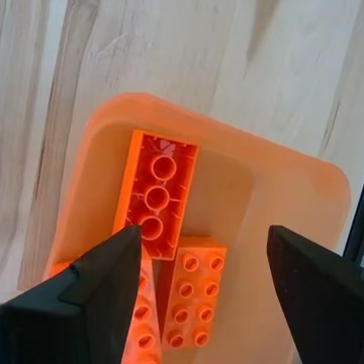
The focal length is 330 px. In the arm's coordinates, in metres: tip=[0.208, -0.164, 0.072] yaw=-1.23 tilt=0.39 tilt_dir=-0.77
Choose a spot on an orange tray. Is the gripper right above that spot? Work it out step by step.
Orange tray: pixel (299, 173)
Where the gripper would land: (159, 202)
Offset right in the picture ≈ 0.112 m
Offset up in the picture ≈ 0.006 m
Picture right, in the arm's axes = (cos(yaw), sin(yaw)) = (cos(-1.23), sin(-1.23)) = (0.334, -0.942)
Picture up, in the arm's axes = (-sin(yaw), cos(yaw)) = (0.942, 0.334)
Move = offset right * picture right + offset up * picture up = 0.112 * (0.334, -0.942) + 0.006 * (0.942, 0.334) = (0.043, -0.103) m
Goal = tip + move = (0.208, -0.164) + (0.043, -0.103) = (0.251, -0.267) m
Length of the move = sqrt(0.043^2 + (-0.103)^2) = 0.112 m
Lined up (within 0.02 m)? 0.112 >= 0.02, so no
